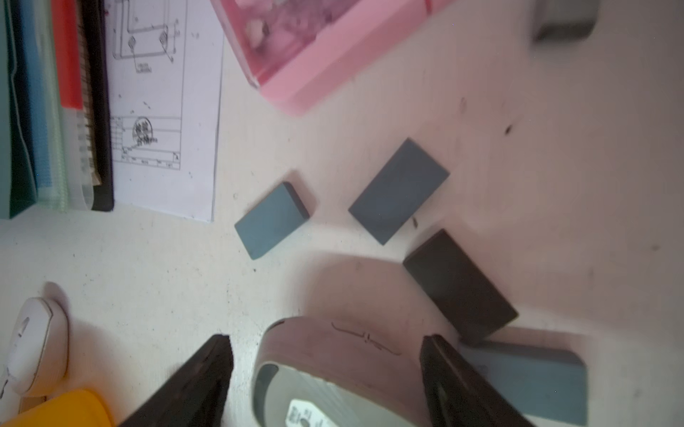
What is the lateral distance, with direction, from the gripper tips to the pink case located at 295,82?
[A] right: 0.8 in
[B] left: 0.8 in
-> B
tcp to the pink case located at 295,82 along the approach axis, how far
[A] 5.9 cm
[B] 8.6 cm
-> B
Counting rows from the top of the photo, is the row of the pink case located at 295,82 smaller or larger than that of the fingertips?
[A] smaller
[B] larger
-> A
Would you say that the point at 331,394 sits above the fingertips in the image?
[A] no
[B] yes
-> A
